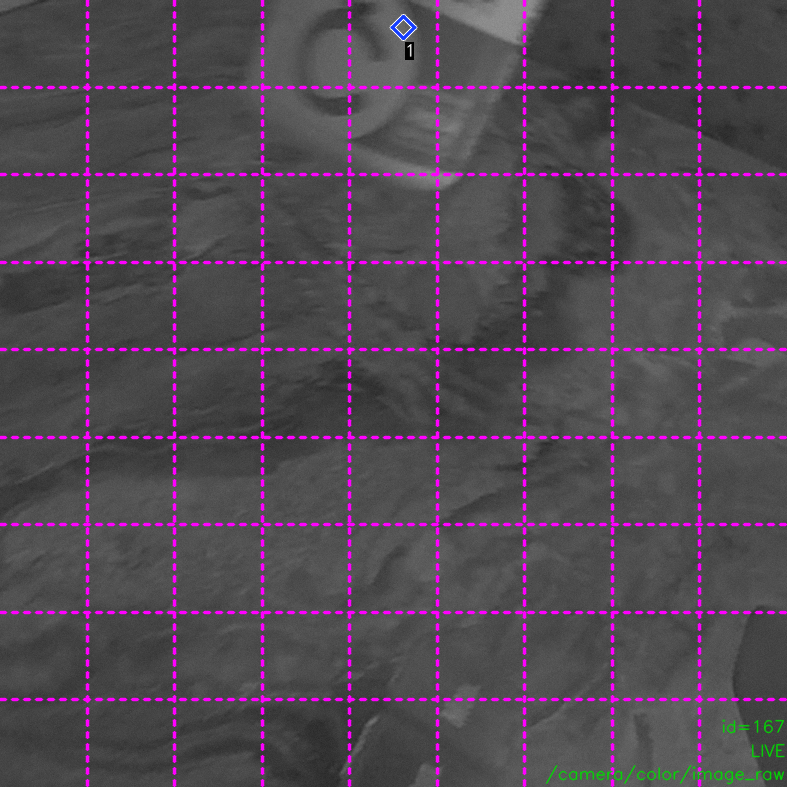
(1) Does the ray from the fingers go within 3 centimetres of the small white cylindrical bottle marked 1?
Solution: no
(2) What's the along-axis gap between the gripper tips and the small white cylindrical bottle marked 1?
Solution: Estimated 6.8 centimetres.
